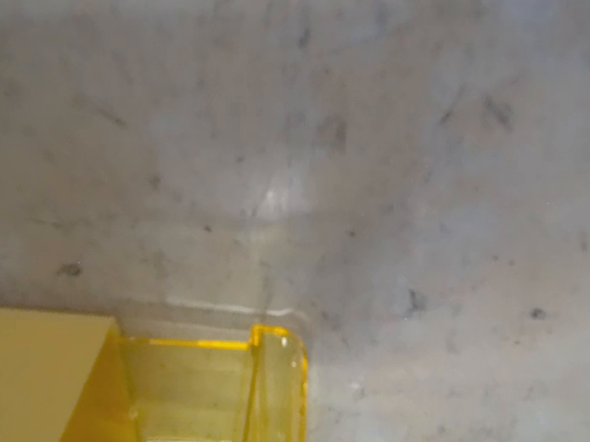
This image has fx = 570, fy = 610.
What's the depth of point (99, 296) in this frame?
10.4 centimeters.
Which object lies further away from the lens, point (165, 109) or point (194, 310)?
My answer is point (194, 310).
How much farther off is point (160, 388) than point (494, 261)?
Around 2.5 centimeters, I think.
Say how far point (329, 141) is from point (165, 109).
About 2.4 centimeters apart.
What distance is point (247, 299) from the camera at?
Depth: 10.0 centimeters.
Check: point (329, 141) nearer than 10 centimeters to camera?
yes
